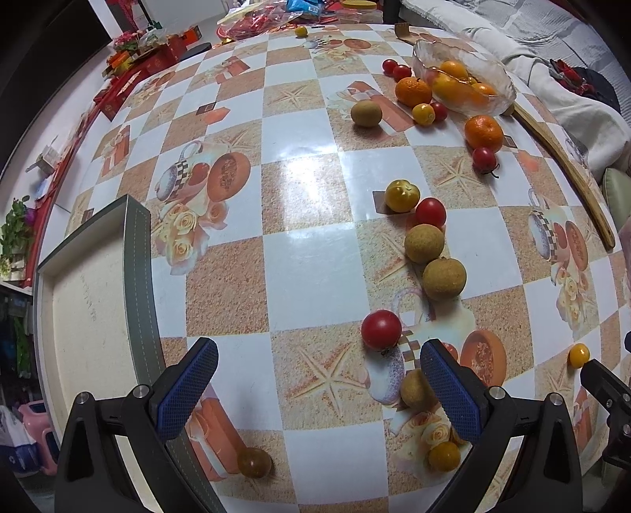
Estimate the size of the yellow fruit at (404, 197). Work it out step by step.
Real size ≈ 2.3 cm
Edge pixels: (386, 187), (416, 205)
Apparent size = √((416 − 386)² + (205 − 187)²) = 35 px
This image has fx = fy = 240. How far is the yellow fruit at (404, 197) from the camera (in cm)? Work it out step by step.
Depth = focal length × real size / apparent size = 240 × 2.3 / 35 = 15.8 cm
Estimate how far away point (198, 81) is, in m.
0.257
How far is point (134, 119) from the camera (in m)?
0.250
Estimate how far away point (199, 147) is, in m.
0.204
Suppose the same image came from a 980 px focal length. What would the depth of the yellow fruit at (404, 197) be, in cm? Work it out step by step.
Depth = focal length × real size / apparent size = 980 × 2.3 / 35 = 64.4 cm
